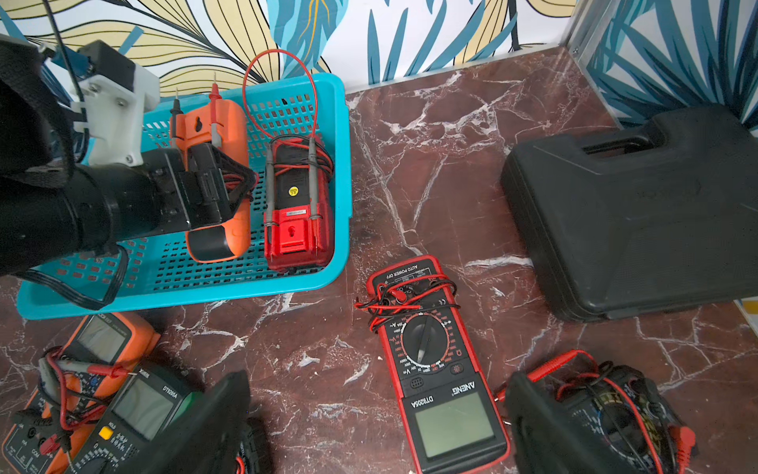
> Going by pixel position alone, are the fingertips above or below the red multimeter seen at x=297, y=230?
below
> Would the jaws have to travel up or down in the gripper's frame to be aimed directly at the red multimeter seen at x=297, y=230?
down
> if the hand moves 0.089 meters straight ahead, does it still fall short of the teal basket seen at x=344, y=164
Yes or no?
yes
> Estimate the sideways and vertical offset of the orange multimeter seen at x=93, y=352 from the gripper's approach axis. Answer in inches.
12.8 inches left, then 6.5 inches down
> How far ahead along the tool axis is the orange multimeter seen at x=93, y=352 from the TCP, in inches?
6.0 inches
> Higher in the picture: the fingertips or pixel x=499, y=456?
the fingertips
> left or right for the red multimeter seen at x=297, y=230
left
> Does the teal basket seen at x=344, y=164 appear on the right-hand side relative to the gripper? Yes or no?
no
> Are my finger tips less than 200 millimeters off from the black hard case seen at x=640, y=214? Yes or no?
no
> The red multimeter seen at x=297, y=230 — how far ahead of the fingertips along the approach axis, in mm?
222 millimeters
